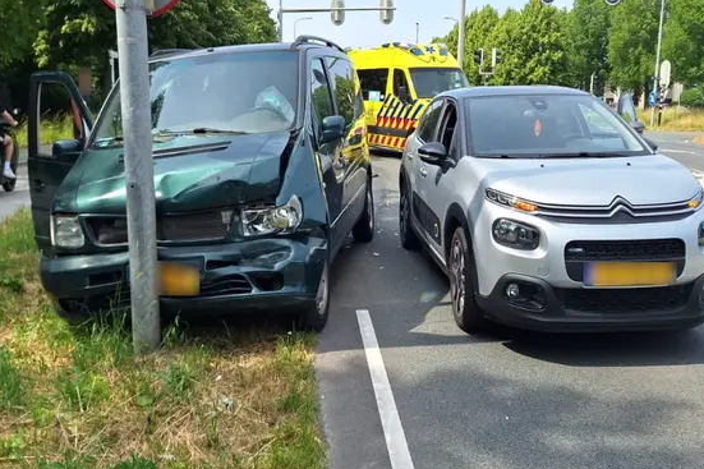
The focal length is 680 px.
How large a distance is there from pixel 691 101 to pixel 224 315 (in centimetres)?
6210

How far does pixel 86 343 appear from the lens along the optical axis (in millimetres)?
4393

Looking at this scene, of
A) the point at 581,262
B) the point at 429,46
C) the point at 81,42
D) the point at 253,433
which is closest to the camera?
the point at 253,433

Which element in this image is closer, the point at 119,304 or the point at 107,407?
the point at 107,407

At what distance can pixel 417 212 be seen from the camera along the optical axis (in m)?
6.95

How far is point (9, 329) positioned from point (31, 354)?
67 centimetres

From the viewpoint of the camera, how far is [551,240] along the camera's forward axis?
163 inches

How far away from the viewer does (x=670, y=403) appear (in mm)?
3885

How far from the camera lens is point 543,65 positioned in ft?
220

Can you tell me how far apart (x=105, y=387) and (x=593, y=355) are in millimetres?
3050

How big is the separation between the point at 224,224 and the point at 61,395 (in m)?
1.34

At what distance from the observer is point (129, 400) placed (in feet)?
12.0

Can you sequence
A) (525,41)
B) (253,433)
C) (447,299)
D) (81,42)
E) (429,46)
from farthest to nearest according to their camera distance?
1. (525,41)
2. (81,42)
3. (429,46)
4. (447,299)
5. (253,433)

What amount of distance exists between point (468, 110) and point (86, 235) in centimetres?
326

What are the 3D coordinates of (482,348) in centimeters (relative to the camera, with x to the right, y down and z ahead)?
(89, 78, 471)

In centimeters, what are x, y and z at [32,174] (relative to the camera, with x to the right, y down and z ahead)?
(-261, -49, 554)

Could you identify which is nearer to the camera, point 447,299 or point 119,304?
point 119,304

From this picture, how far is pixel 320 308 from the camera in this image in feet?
15.8

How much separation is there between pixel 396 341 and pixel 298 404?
4.17 feet

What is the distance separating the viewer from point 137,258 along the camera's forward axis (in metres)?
4.08

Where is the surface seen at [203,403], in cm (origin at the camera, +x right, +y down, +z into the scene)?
(-79, 90, 370)

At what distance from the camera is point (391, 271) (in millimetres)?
6721

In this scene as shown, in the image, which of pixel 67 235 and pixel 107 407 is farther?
pixel 67 235
